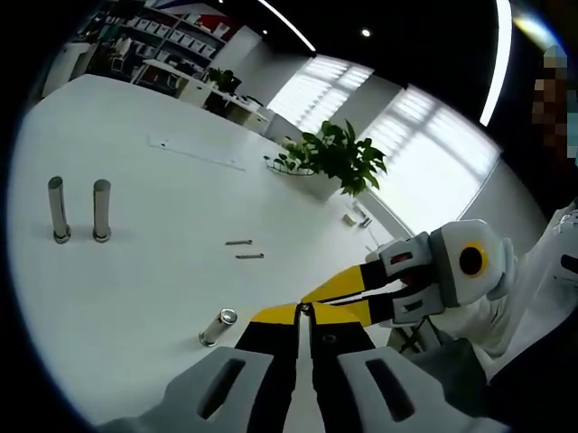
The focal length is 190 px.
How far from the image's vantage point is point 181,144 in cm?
38.0

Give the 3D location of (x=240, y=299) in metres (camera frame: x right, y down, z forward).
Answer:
(-0.073, 0.095, 0.210)

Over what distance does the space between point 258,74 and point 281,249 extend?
5445 mm

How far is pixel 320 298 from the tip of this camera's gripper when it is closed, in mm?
14

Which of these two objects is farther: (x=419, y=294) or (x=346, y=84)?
(x=346, y=84)

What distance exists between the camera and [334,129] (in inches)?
30.11

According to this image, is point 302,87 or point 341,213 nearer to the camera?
point 341,213

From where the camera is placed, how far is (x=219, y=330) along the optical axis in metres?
0.124

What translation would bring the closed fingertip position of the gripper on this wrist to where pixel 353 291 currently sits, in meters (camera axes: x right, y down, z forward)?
(0.034, -0.008, 0.011)

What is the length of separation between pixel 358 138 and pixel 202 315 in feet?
9.017

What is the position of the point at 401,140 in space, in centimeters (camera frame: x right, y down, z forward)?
(133.3, -107.5, 214.8)

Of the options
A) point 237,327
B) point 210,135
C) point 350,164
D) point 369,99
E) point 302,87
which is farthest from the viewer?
point 302,87

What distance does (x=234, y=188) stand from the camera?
0.407 meters

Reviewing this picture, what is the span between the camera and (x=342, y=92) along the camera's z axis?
8.801 feet

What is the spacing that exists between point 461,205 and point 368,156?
6.226 feet

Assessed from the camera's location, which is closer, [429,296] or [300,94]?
[429,296]

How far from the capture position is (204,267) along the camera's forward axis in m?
0.208

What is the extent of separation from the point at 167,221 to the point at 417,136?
8.961 feet

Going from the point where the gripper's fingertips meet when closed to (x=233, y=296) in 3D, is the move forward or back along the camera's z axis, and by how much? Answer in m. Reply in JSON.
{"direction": "forward", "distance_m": 0.090}

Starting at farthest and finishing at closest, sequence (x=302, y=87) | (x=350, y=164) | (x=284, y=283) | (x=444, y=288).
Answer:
(x=302, y=87) > (x=350, y=164) > (x=284, y=283) > (x=444, y=288)

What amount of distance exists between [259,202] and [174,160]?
0.219 m

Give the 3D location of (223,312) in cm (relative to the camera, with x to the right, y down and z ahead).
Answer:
(-5.6, 6.6, 11.9)

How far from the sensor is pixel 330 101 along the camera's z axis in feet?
9.195

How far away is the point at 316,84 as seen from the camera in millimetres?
2988

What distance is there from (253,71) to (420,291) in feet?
18.782

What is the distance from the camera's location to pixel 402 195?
7.045 feet

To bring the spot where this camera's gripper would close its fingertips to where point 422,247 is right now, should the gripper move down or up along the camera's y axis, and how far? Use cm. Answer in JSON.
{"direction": "up", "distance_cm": 3.4}
